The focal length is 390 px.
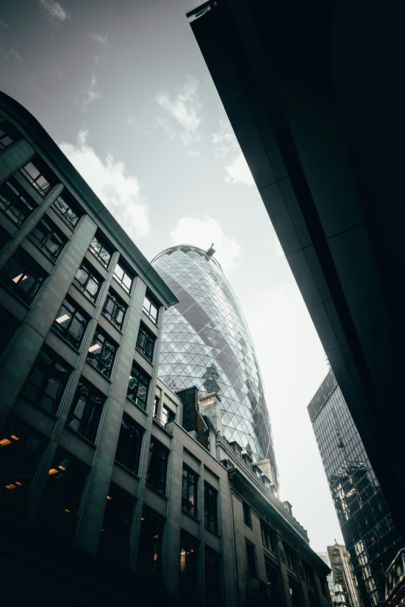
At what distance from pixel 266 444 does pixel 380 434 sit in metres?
65.5

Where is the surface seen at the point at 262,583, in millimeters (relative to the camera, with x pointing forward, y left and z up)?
(23625, -3682, -17145)

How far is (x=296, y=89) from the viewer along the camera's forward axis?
6582mm

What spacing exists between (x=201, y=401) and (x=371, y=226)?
27.9m

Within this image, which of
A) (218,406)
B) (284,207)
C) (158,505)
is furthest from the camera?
(218,406)

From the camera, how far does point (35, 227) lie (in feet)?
58.0

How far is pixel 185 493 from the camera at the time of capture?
20.9 m

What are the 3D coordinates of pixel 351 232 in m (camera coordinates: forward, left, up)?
(8.14, -3.14, 1.49)

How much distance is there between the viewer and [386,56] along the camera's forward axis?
522 cm

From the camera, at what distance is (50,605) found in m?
10.7

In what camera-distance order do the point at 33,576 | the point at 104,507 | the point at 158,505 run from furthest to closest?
the point at 158,505 → the point at 104,507 → the point at 33,576

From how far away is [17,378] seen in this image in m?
12.9

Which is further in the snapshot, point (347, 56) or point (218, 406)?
point (218, 406)

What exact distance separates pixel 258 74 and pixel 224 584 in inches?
899

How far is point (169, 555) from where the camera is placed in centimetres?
1659

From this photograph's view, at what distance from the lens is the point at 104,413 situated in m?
16.5

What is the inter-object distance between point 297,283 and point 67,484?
10405mm

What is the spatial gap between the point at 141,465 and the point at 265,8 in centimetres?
1690

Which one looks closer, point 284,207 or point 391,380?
point 284,207

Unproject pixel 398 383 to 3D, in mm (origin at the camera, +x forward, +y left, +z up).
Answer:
(11891, -6046, -2465)

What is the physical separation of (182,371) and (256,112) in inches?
2704

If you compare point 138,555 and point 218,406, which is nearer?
point 138,555

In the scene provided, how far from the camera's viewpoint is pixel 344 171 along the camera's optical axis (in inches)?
281
